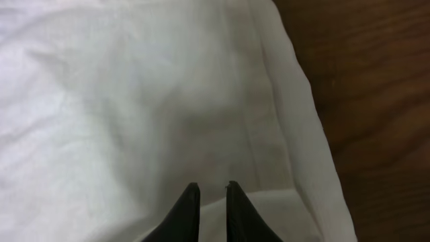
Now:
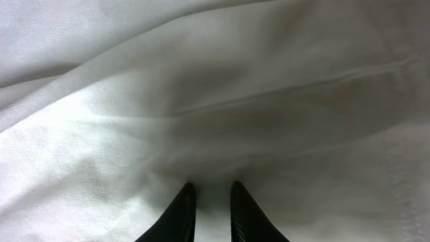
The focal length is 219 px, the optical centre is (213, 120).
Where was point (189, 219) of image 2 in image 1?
on the gripper
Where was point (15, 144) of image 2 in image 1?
out of view
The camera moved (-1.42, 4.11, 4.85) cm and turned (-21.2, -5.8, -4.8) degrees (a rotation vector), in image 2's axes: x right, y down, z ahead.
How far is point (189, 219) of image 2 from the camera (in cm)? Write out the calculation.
In image 1: it moves with the camera, so can't triangulate
Depth by eye: about 7.4 cm
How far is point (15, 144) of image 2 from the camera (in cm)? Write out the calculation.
In image 1: out of view, so can't triangulate
Depth by eye: about 10.0 cm
